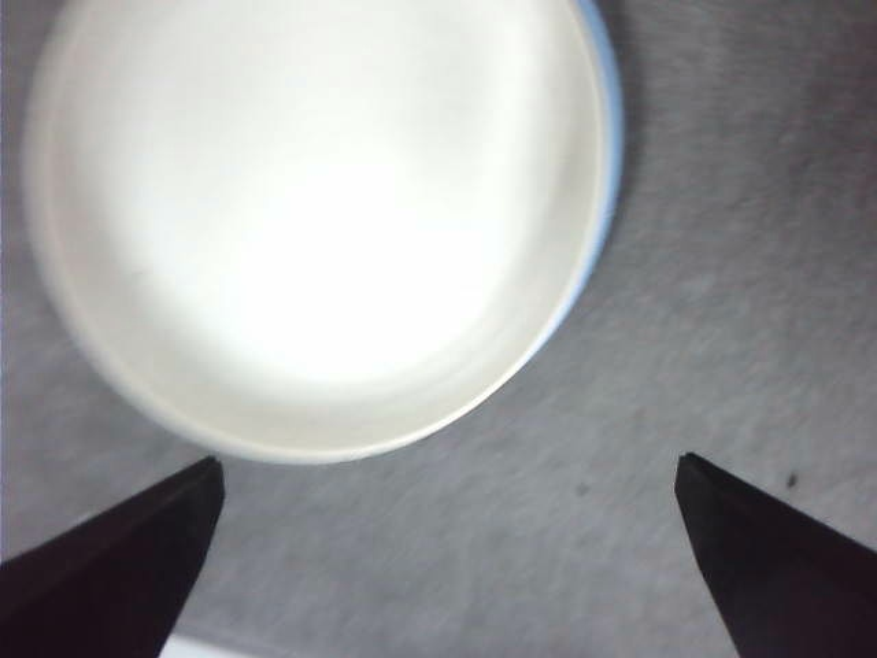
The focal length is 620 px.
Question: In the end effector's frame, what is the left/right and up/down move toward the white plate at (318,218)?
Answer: Left 2.1 inches, up 0.9 inches.

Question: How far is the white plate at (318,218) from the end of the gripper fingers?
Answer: 5.9 inches.

